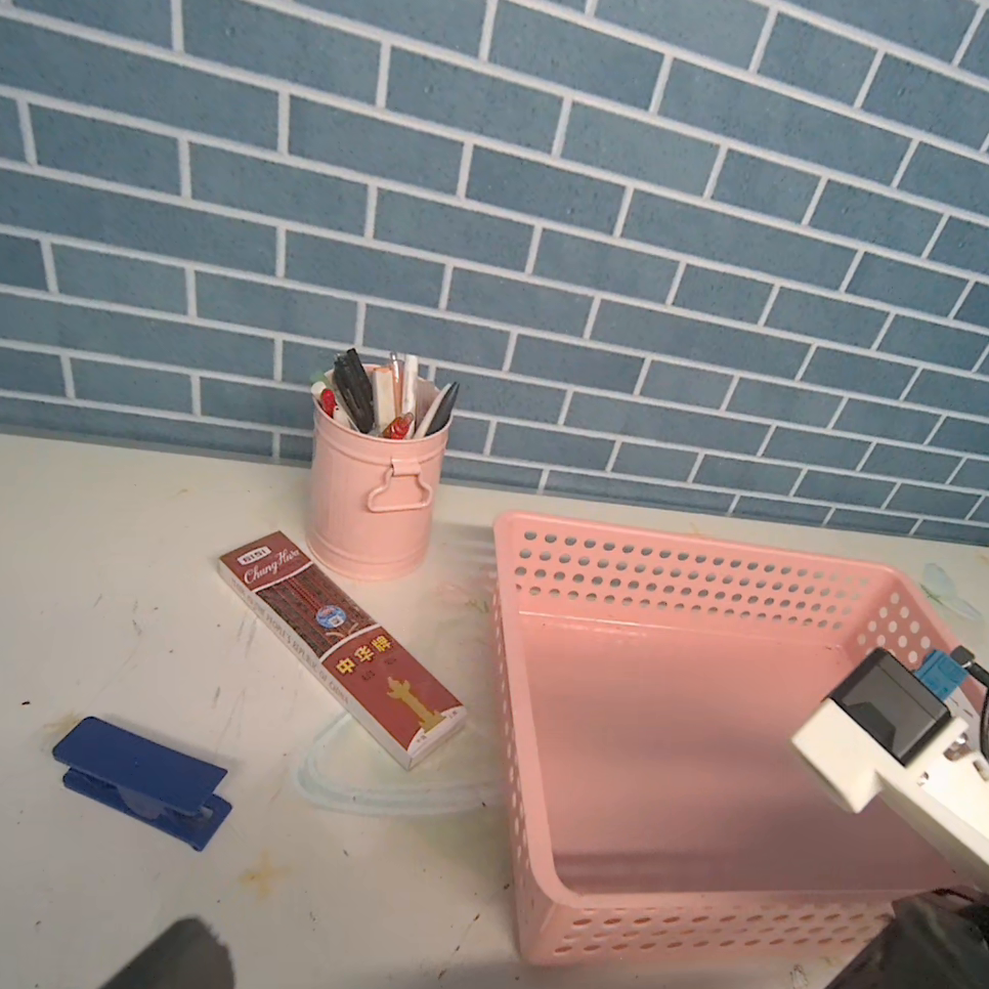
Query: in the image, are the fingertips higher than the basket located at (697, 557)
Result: No
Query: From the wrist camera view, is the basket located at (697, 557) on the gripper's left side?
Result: No
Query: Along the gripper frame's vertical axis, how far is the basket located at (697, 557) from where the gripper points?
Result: Down 156 millimeters
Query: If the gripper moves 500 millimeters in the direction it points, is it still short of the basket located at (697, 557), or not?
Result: No
